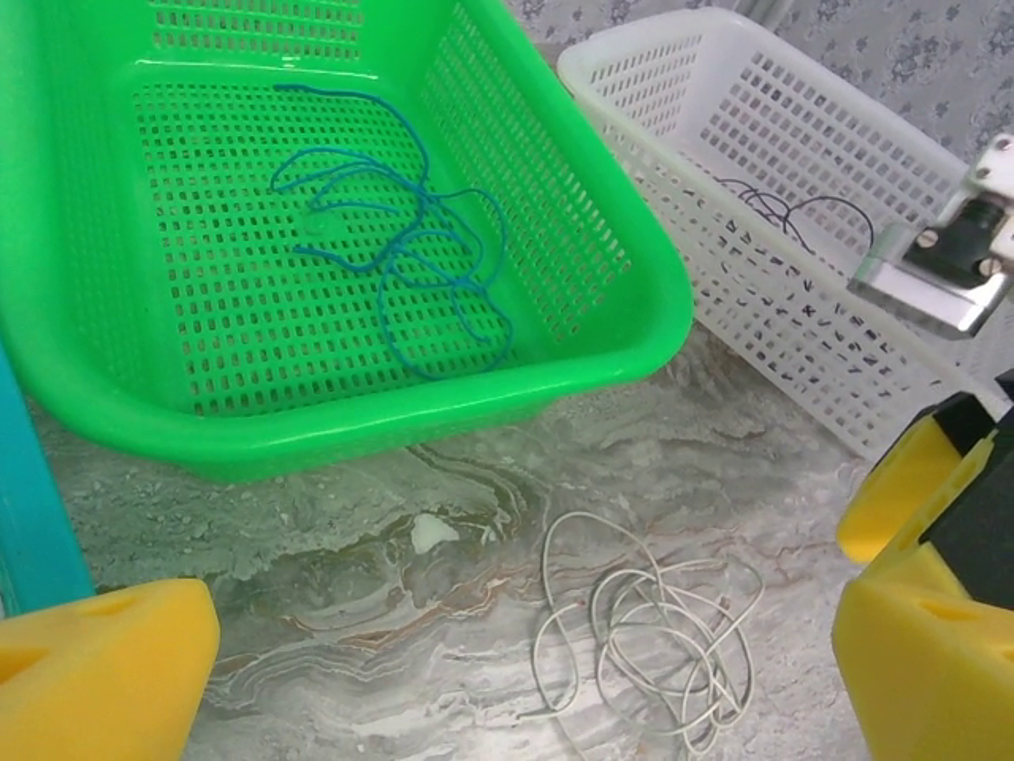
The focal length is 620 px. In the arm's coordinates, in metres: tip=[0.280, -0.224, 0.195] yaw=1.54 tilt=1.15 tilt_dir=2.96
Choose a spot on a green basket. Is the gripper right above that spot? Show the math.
Green basket: at (167, 324)
Where the gripper would land: below the picture
Gap right in the picture: about -0.126 m
Gap up in the picture: about 0.176 m
Picture right, in the arm's axes = (cos(yaw), sin(yaw)) = (cos(1.54), sin(1.54)) = (0.031, 1.000)
Picture up, in the arm's axes = (-sin(yaw), cos(yaw)) = (-1.000, 0.031)
Move = gap right * picture right + gap up * picture up = -0.126 * (0.031, 1.000) + 0.176 * (-1.000, 0.031) = (-0.180, -0.121) m
Goal = tip + move = (0.280, -0.224) + (-0.180, -0.121) = (0.100, -0.345) m
Distance to move = sqrt((-0.180)^2 + (-0.121)^2) = 0.217 m
Lined up (within 0.02 m)? 0.217 >= 0.02, so no
